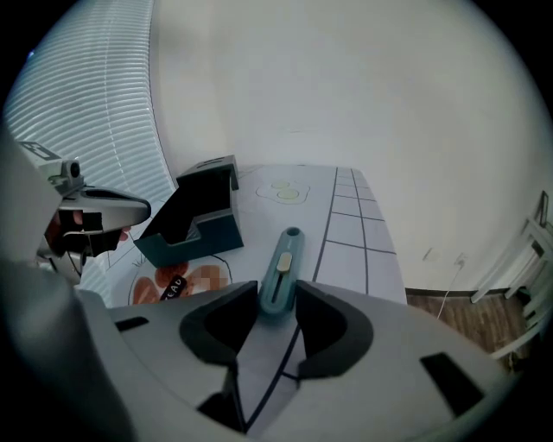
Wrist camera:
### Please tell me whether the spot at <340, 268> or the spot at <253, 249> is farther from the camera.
spot at <253, 249>

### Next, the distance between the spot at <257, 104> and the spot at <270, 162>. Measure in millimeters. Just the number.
242

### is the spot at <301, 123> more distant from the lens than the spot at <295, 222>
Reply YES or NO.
YES

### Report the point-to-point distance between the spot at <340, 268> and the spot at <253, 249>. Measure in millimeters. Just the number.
100

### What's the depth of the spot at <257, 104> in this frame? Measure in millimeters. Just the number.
407

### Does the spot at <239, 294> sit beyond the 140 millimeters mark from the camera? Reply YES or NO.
NO

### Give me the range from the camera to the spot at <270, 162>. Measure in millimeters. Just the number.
532

